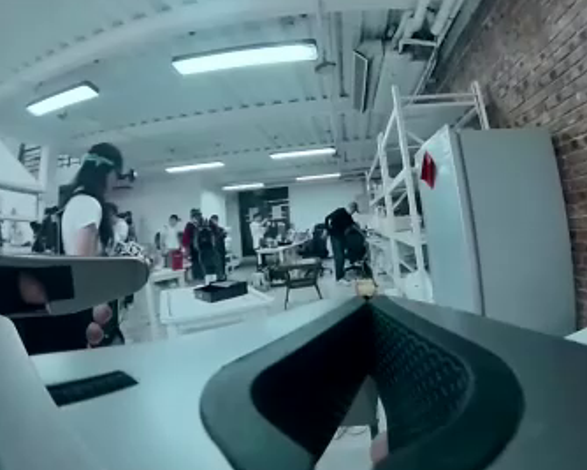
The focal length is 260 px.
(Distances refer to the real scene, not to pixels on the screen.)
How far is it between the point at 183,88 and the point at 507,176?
3.428 meters

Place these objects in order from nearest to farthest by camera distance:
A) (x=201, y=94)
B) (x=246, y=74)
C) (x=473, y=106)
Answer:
(x=473, y=106)
(x=246, y=74)
(x=201, y=94)

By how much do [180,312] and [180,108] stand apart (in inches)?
120.11

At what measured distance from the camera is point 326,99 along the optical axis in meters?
3.316

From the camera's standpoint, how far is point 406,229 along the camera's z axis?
2262 mm

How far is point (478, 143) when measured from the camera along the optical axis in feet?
2.735

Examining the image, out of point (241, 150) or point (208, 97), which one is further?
point (241, 150)

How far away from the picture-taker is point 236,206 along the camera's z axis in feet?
16.846

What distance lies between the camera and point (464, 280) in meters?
0.916

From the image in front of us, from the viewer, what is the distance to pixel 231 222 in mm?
5185

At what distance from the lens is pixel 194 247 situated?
3.679 meters

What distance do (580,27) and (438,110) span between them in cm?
101.0

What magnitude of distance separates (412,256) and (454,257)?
1395 millimetres

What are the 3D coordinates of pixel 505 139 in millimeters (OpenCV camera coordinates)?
(857, -360, 806)

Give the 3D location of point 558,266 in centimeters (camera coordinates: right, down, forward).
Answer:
(107.6, 20.8, 78.6)

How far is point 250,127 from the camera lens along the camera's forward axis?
3.989m

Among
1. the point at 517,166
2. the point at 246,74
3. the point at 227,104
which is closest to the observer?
the point at 517,166

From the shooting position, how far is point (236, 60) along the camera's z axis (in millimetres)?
1851

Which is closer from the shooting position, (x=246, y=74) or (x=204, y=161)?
(x=246, y=74)

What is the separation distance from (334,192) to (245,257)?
204.9 cm

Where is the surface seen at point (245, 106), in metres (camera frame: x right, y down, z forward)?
(-0.746, -1.733, 3.503)

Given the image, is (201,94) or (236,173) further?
(236,173)

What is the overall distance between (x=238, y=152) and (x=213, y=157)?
1.549 feet
